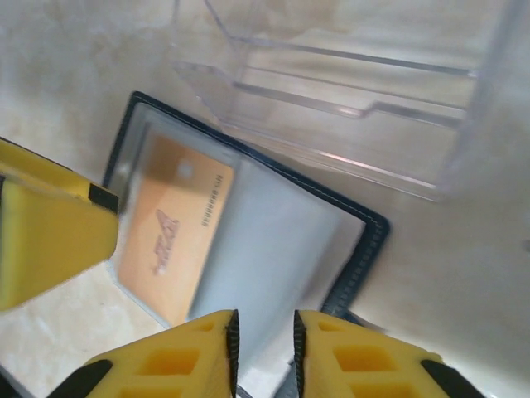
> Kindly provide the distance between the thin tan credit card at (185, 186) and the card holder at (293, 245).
0.061 m
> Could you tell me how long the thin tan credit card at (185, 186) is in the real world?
0.085 m
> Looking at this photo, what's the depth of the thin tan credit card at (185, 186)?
0.162 m
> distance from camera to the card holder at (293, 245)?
0.145 m
